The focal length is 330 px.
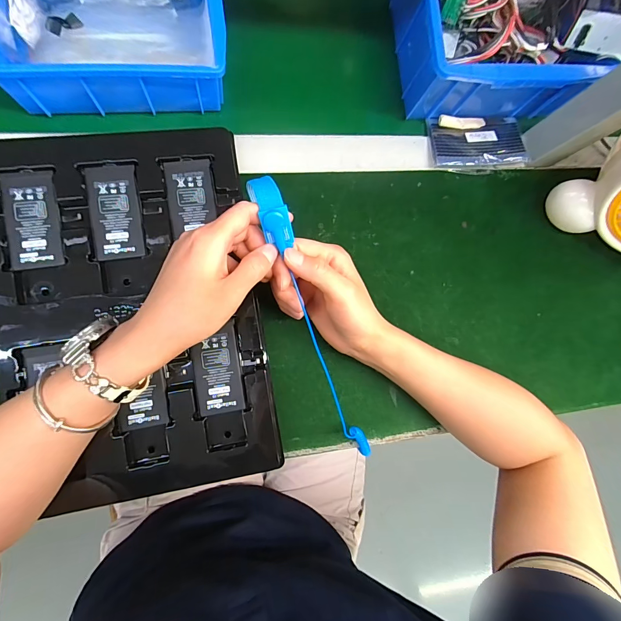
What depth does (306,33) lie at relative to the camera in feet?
1.359

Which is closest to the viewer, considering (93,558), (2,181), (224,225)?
(224,225)

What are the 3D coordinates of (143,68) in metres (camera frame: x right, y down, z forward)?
(-0.145, -0.209, 0.288)

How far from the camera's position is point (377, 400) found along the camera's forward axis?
36.6cm

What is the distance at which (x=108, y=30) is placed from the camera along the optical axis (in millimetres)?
314

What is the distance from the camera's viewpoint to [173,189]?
318 millimetres

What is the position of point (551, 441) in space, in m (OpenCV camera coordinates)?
(0.233, 0.126, 0.324)

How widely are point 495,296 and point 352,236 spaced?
0.185m

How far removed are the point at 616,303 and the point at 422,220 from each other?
27.9 centimetres

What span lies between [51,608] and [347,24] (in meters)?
0.764

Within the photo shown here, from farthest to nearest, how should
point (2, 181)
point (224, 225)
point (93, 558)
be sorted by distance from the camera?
point (93, 558) > point (2, 181) > point (224, 225)

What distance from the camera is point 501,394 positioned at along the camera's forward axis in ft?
1.079

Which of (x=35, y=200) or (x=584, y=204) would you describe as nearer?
(x=35, y=200)

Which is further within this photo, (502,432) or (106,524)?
(106,524)

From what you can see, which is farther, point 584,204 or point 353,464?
point 353,464

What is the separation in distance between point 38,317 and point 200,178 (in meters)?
0.192

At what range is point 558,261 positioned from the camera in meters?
0.411

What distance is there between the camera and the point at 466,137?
0.392m

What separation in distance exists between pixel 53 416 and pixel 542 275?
50.4 centimetres

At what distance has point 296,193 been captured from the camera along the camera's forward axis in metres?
0.363

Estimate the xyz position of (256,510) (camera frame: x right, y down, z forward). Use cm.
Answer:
(-6.6, 24.5, 40.9)

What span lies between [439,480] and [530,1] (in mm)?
1102

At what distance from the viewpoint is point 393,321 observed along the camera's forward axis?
37.3cm
